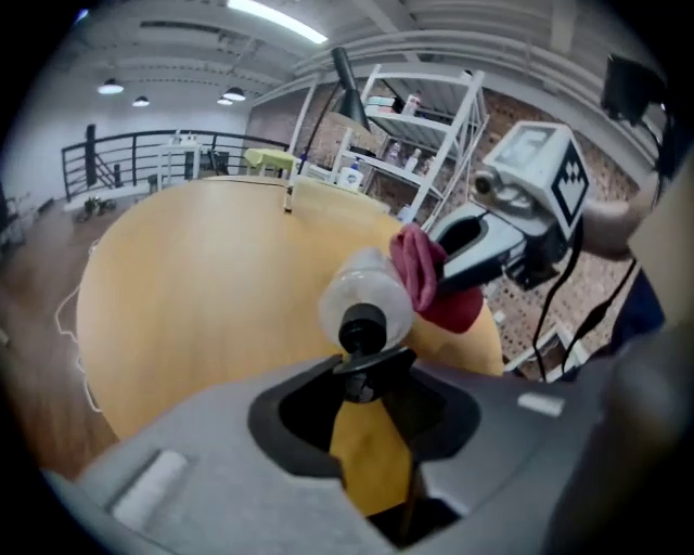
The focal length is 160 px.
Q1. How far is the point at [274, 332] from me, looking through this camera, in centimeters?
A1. approximately 14 centimetres

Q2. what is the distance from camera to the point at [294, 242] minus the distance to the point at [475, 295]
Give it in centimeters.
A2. approximately 11 centimetres

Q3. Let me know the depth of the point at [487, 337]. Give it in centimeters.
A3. approximately 26 centimetres

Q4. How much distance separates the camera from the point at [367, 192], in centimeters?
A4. approximately 193 centimetres

